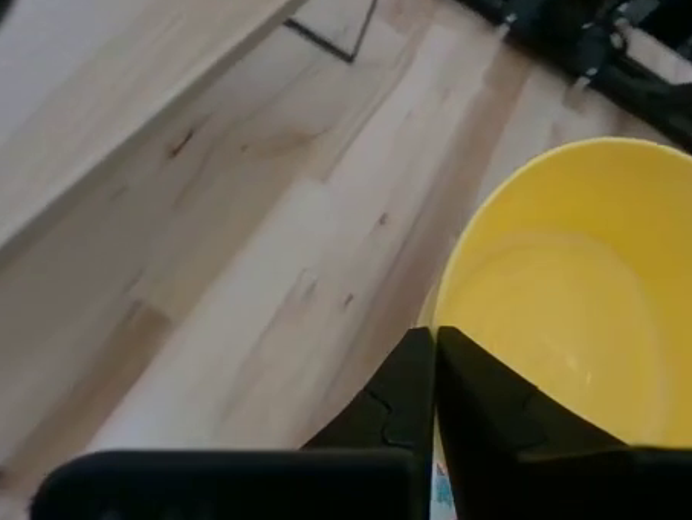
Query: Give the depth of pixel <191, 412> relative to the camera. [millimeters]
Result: 289 mm
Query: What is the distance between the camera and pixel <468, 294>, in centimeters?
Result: 15.1 cm
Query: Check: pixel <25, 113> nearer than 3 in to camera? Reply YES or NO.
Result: NO
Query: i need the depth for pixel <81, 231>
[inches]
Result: 12.7 in
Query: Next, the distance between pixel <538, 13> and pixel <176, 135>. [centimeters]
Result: 42.2 cm
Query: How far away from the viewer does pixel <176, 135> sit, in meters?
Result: 0.373 m
